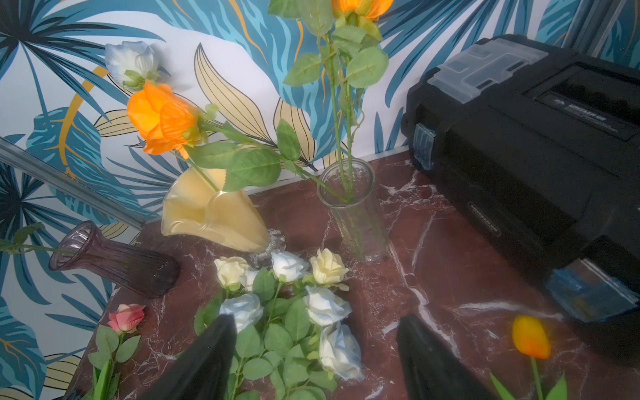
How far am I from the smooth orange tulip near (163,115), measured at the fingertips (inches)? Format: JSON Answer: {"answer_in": 8}
